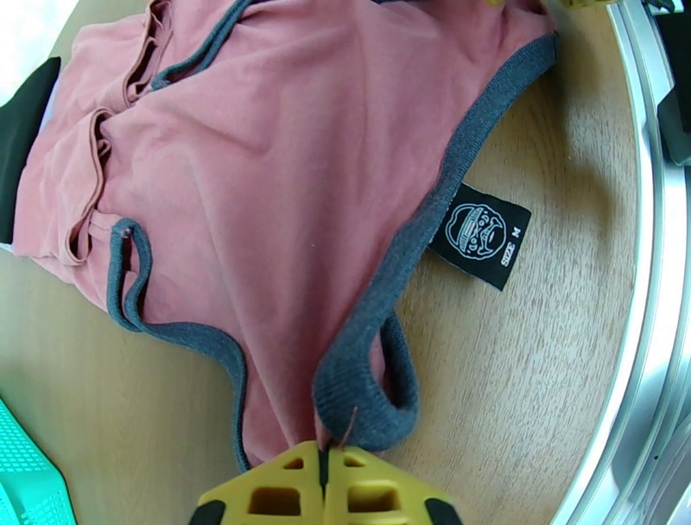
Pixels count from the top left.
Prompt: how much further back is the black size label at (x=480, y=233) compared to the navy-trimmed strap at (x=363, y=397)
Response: roughly 6 cm

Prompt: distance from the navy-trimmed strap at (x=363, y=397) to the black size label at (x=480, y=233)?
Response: roughly 10 cm

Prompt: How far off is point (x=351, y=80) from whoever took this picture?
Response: roughly 16 cm

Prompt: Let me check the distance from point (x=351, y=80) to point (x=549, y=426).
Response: roughly 19 cm

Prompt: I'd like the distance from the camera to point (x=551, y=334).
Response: roughly 14 cm

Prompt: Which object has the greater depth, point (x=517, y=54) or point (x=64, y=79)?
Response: point (x=64, y=79)

